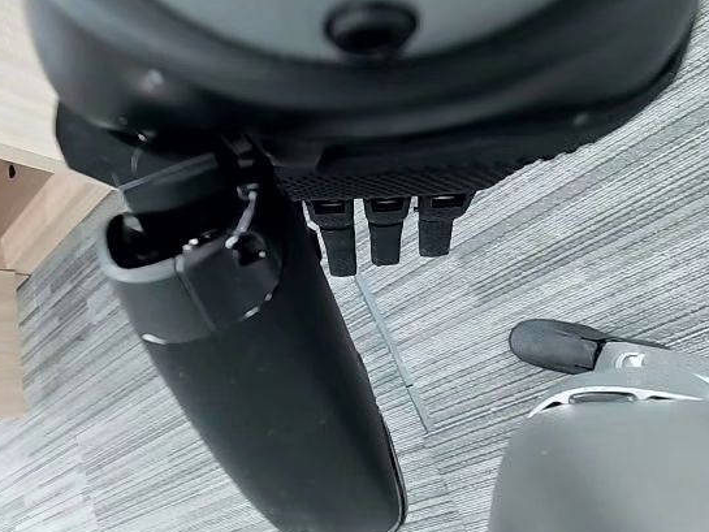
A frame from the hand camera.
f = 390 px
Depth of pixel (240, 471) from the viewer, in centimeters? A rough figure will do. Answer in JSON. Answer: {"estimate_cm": 8}
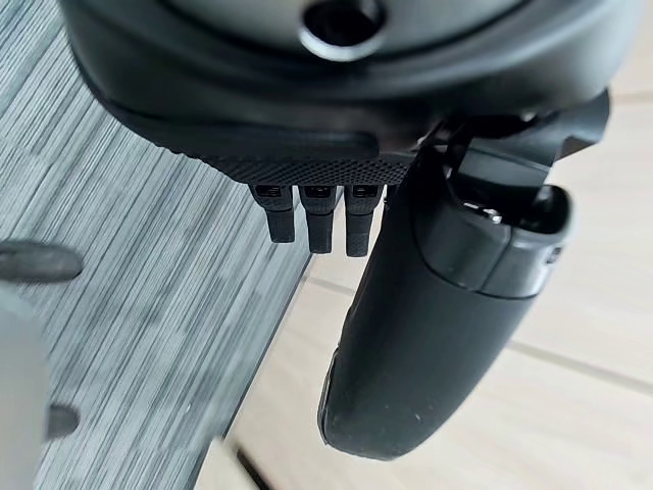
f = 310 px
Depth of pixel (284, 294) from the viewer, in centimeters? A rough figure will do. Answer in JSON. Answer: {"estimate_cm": 81}
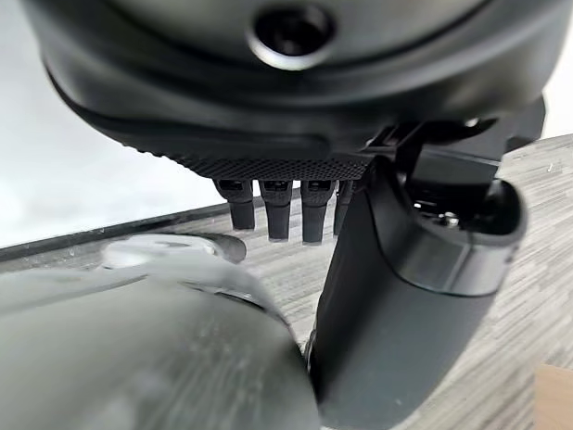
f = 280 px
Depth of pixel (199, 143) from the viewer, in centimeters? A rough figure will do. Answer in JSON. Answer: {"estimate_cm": 6}
